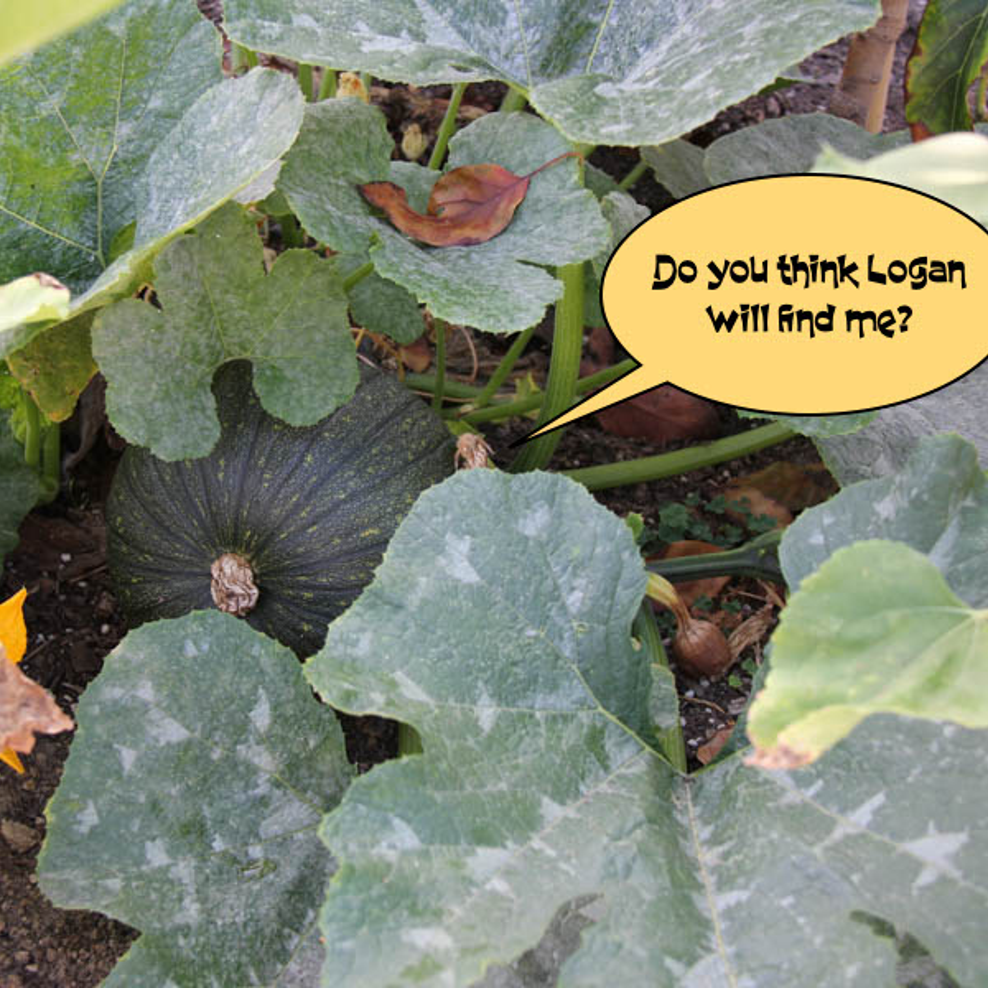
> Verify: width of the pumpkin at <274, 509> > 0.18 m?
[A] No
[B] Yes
B
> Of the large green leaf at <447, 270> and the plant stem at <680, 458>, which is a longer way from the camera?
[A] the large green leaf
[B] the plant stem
B
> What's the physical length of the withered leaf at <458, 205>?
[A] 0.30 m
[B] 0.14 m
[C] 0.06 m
B
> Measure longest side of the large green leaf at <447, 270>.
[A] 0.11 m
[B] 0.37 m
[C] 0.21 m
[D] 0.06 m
C
